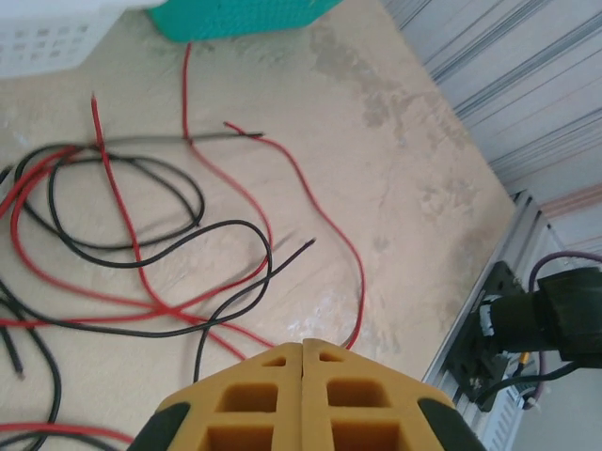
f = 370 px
Operator: Would shoving the teal basket at (184, 21) rightward bring it closer to the middle of the picture?
Robot: Yes.
Operator: Would panning the wrist camera slightly right bring the teal basket at (184, 21) nearer the image centre?
Robot: No.
